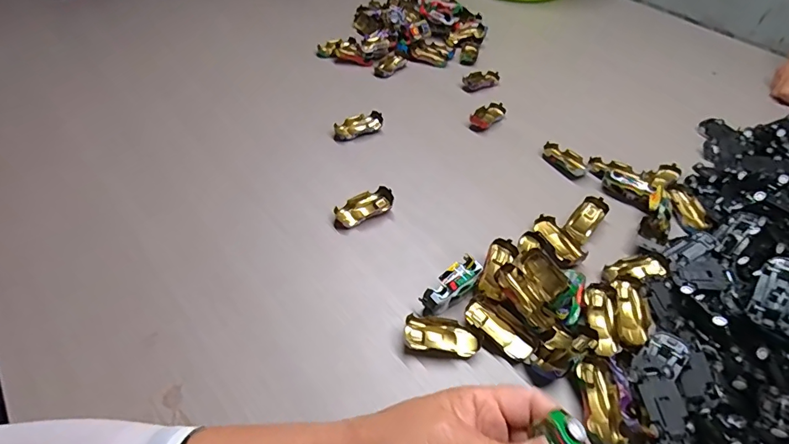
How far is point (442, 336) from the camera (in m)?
0.361
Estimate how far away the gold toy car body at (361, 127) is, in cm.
57.6
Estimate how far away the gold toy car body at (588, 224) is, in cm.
47.4
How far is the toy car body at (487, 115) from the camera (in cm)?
61.2
